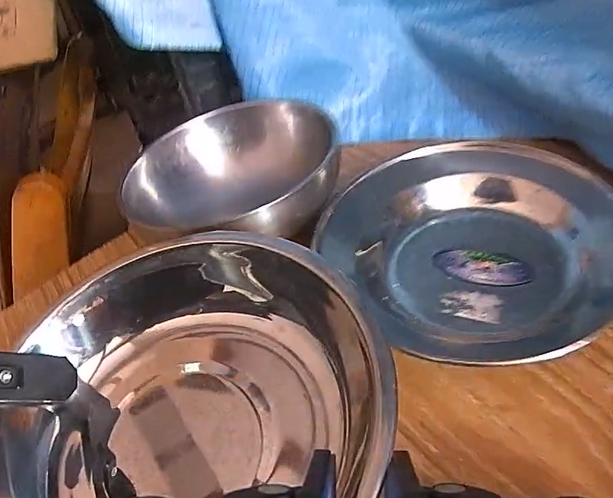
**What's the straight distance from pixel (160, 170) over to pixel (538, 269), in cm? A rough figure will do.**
Estimated: 21 cm.

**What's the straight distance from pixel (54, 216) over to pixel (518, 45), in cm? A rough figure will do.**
Estimated: 33 cm.

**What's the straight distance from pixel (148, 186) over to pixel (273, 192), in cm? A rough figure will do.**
Estimated: 7 cm.

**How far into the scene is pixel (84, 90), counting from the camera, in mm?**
It's 675 mm away.

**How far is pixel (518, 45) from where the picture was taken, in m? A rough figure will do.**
Maybe 0.30 m.

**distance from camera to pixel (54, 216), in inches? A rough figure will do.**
Looks like 15 in.

